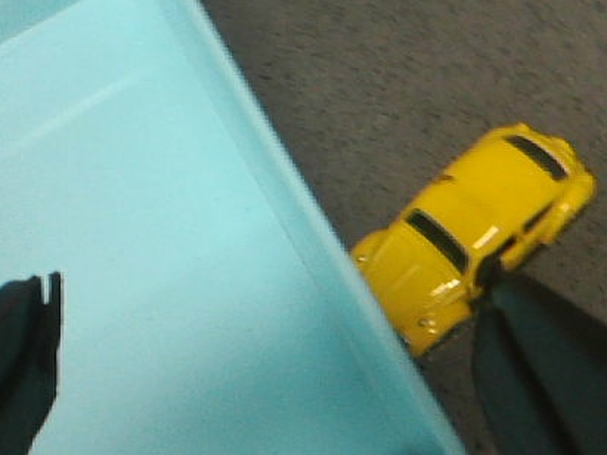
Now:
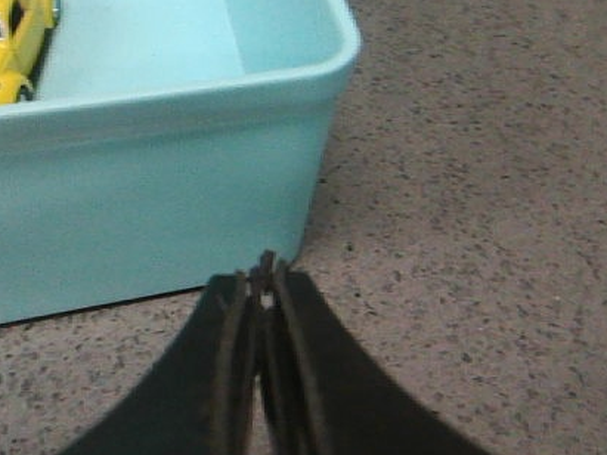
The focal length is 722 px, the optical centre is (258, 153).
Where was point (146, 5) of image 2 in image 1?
[167, 189]
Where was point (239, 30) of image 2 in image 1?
[278, 210]
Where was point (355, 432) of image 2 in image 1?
on the gripper
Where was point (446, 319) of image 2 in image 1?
out of view
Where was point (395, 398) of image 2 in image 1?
on the gripper
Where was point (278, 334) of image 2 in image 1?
on the gripper
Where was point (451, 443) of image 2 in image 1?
on the gripper
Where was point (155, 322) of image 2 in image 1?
out of view
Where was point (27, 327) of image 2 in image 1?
out of view
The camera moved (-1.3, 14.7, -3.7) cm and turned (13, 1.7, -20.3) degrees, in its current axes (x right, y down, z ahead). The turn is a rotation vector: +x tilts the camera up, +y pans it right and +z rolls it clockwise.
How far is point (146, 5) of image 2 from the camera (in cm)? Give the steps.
Match in image 1: (167, 189)
Lens distortion: small
Without the rotation = (167, 189) rotated by (-13, -1.7, 20.3) degrees = (106, 315)
Shift in y = 315 - 5 = 310 px
Pixels from centre = 315 - 153 = 162 px
Depth = (focal length * move down - pixels from centre * move ahead) / shift = (722 * 14.7 - 162 * (-3.7)) / 310 = (10613.4 - (-599.4)) / 310 = 11212.8 / 310 = 36.2 cm
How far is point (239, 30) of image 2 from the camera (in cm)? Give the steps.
Match in image 1: (278, 210)
Lens distortion: small
Without the rotation = (278, 210) rotated by (-13, -1.7, 20.3) degrees = (206, 377)
Shift in y = 377 - 30 = 347 px
Pixels from centre = 377 - 153 = 224 px
Depth = (focal length * move down - pixels from centre * move ahead) / shift = (722 * 14.7 - 224 * (-3.7)) / 347 = (10613.4 - (-828.8)) / 347 = 11442.2 / 347 = 33.0 cm
